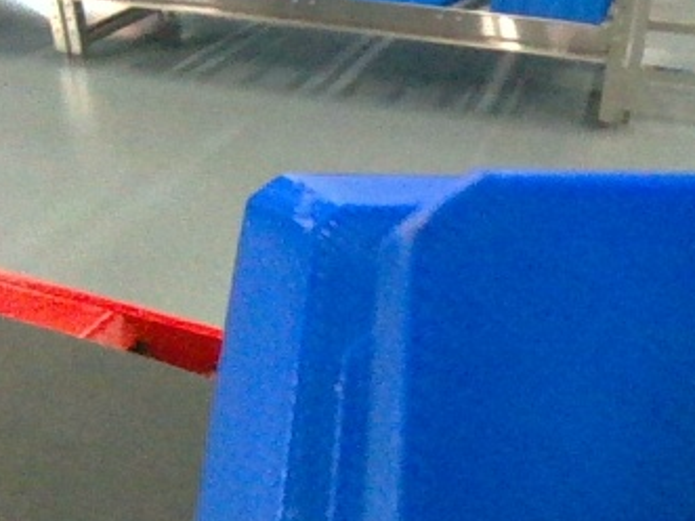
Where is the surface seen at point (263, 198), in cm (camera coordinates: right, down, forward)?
(-0.8, -0.6, 8.5)

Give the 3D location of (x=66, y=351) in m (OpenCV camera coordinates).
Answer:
(-0.145, 0.048, 0.463)

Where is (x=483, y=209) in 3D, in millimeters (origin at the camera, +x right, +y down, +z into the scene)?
(10, -4, 63)

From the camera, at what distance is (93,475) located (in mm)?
391

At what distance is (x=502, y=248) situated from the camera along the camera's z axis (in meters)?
0.06

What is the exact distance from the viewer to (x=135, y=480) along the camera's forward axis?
389 mm

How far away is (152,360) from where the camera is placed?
18.00 inches

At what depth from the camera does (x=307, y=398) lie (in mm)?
68

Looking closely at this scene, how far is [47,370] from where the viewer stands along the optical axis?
1.483 feet

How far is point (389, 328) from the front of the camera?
6.1 centimetres

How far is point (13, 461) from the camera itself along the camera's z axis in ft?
1.31

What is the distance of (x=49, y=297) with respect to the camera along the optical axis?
0.52 meters
